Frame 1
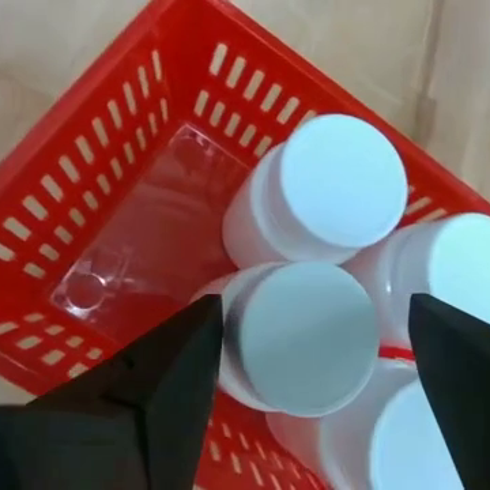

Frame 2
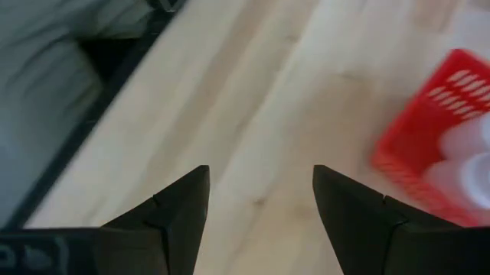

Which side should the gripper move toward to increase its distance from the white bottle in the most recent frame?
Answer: left
